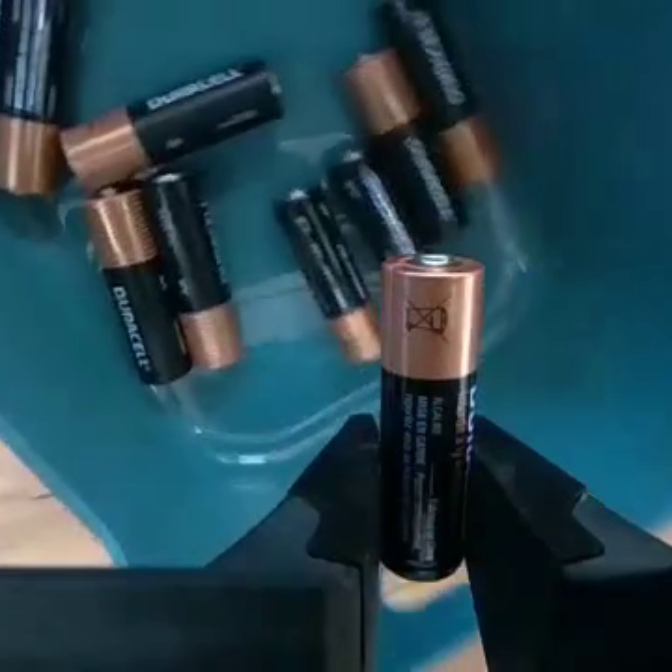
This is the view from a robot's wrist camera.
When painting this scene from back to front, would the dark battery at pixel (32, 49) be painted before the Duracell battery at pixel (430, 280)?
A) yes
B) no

A

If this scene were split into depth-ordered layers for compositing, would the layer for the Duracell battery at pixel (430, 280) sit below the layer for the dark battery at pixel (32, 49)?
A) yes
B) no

B

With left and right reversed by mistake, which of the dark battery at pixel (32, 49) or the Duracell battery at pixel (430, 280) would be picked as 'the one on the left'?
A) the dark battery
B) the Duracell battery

B

